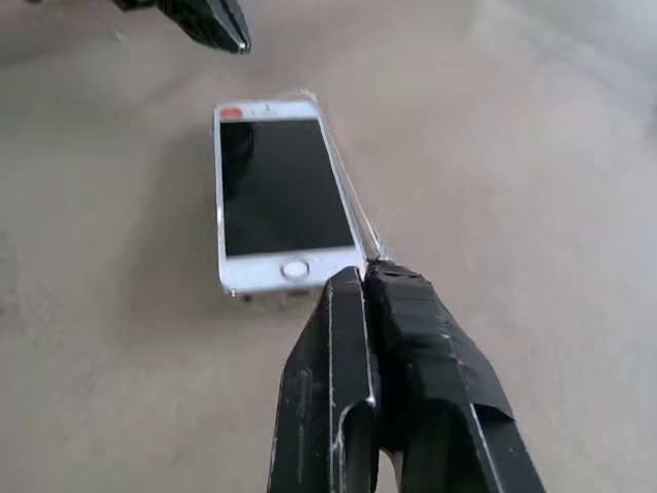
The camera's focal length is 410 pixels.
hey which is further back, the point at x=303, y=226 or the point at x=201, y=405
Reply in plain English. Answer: The more distant is the point at x=303, y=226.
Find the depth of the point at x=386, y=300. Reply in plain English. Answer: I'd estimate 7.2cm.
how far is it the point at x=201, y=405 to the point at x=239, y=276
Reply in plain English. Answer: About 4.6cm, straight-line.
